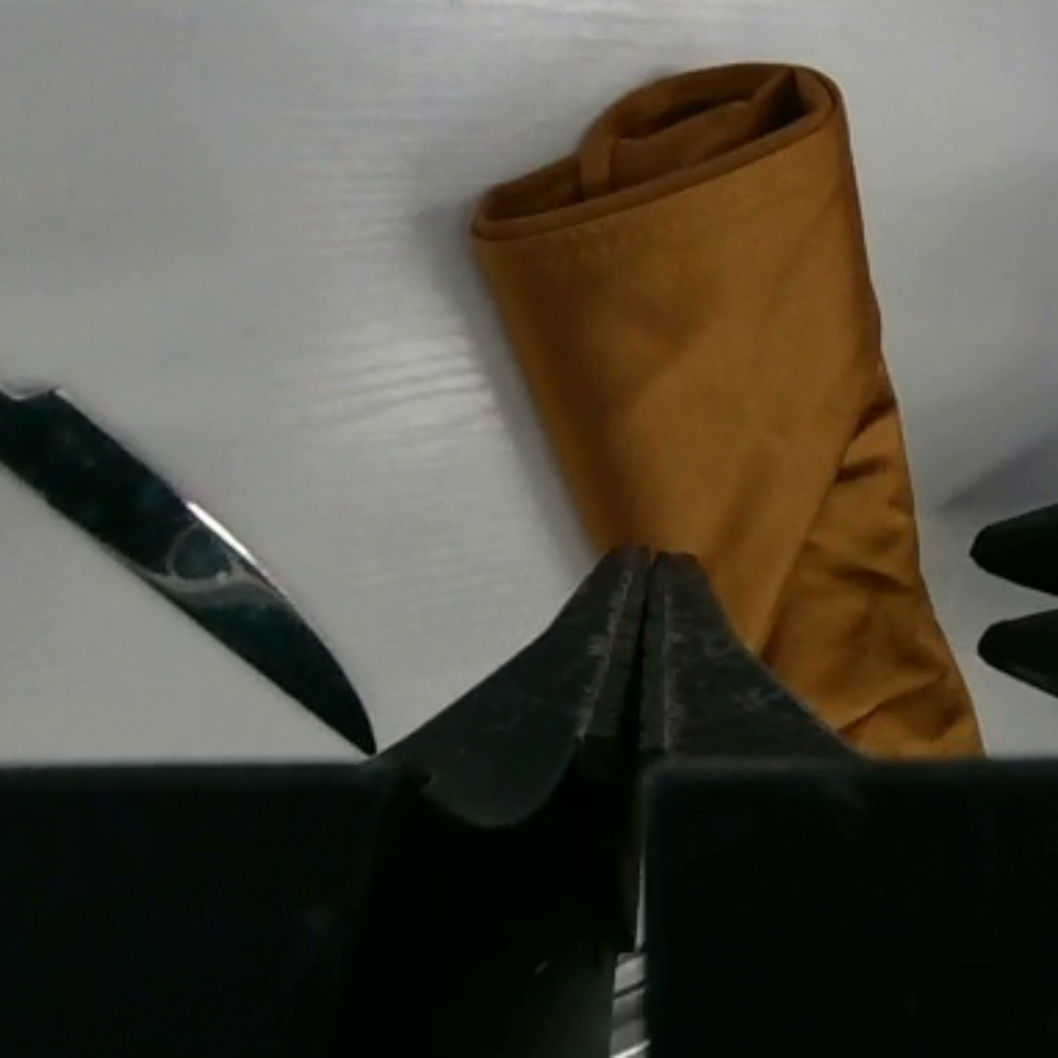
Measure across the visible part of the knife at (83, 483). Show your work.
Actual size ≈ 1.7 cm
Endpoints: (62, 512), (115, 442)
Apparent size = √((115 − 62)² + (512 − 442)²) = 88 px
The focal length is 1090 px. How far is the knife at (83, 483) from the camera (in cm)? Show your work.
Depth = focal length × actual size ÷ apparent size = 1090 × 1.7 ÷ 88 = 21.1 cm
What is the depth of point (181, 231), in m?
0.201
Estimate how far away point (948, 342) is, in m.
0.317
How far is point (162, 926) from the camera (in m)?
0.031
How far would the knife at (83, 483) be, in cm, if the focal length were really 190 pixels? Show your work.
Depth = focal length × actual size ÷ apparent size = 190 × 1.7 ÷ 88 = 3.7 cm
